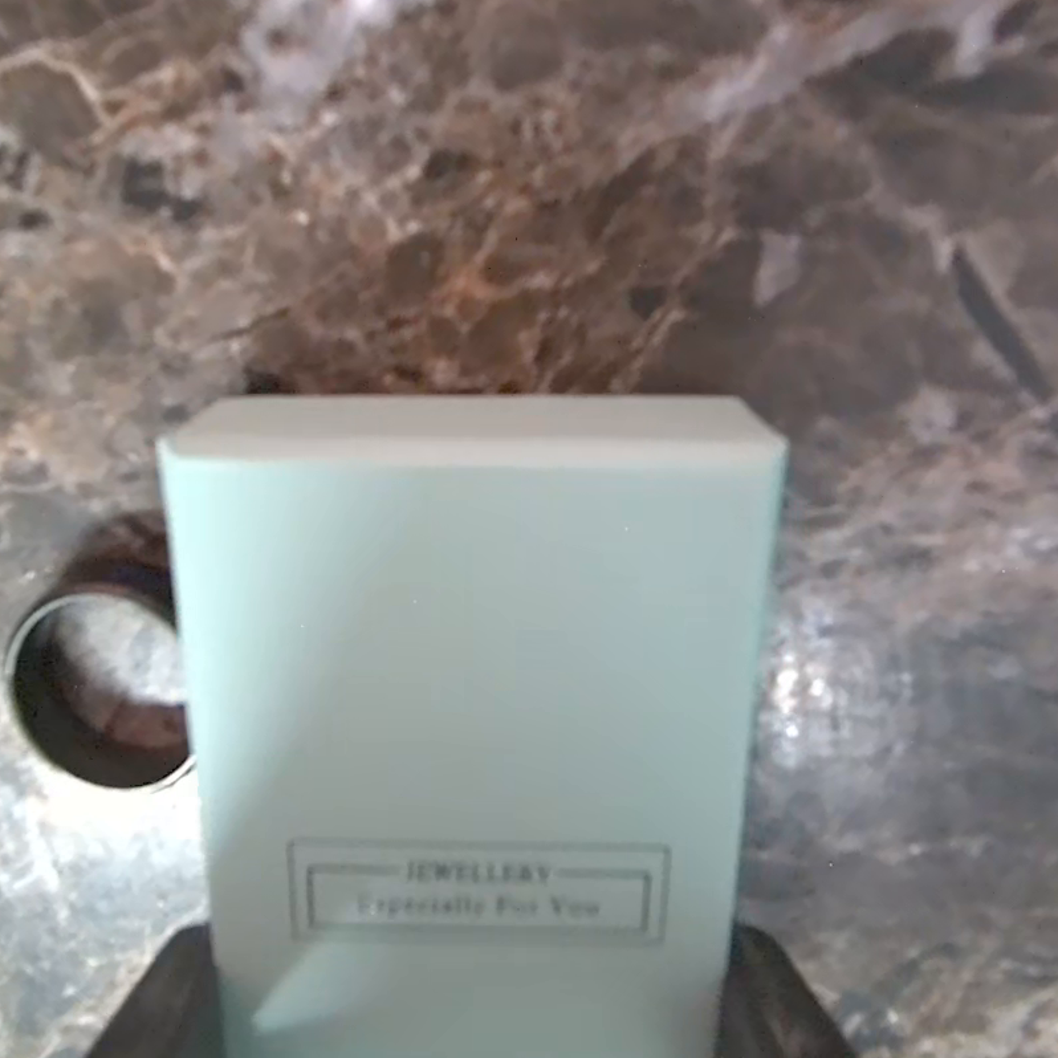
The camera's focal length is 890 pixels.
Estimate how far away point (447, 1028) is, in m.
0.087
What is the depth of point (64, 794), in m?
0.106
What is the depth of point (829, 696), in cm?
9.5
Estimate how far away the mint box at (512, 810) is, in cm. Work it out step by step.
Actual size: about 4.9 cm
Opposite edges: (199, 810), (744, 810)
Size in the image = 744 - 199 = 545 px
Depth = focal length * actual size / size in the image = 890 * 4.9 / 545 = 8.0 cm
